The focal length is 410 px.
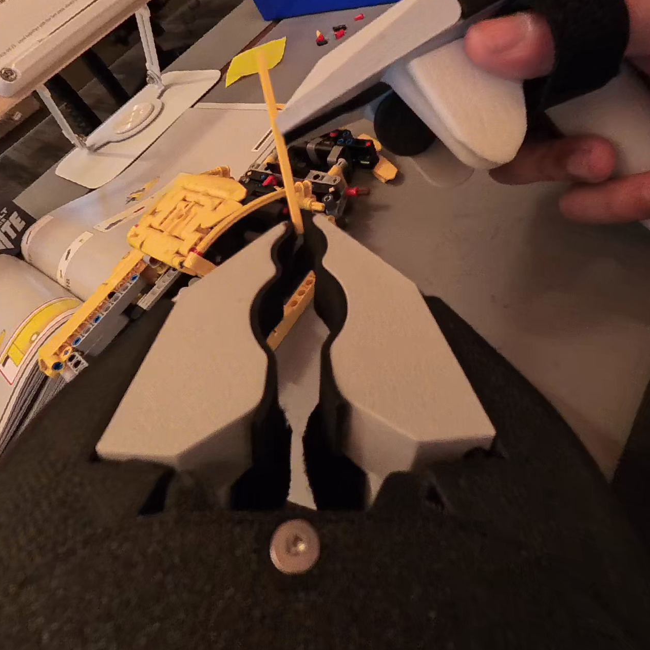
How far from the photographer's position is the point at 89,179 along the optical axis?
1.495ft

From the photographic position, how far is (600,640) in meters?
0.050

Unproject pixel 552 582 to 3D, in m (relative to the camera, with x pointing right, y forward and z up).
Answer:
(0.025, 0.054, -0.028)

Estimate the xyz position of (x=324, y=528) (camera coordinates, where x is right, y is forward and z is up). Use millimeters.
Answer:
(0, 57, -24)

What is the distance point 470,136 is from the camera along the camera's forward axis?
0.122 metres

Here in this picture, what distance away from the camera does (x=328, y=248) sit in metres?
0.112

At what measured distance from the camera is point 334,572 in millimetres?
53

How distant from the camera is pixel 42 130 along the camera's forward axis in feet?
9.270

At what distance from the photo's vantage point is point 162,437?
0.225 ft

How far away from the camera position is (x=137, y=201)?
36.8cm

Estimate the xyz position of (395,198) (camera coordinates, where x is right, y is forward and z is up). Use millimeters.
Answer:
(45, 265, 86)

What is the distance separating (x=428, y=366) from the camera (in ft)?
0.270
